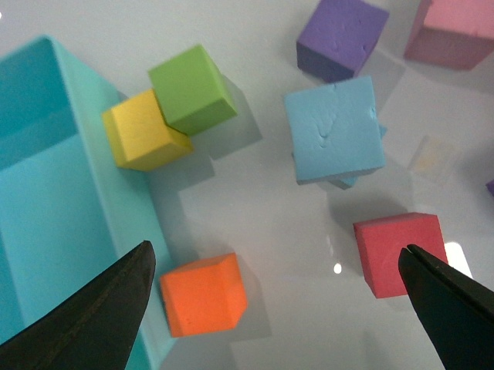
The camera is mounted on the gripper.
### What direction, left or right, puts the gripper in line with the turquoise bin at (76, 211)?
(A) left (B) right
A

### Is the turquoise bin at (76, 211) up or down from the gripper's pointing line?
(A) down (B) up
A

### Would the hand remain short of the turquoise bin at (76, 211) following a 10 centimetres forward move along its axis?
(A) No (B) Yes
B

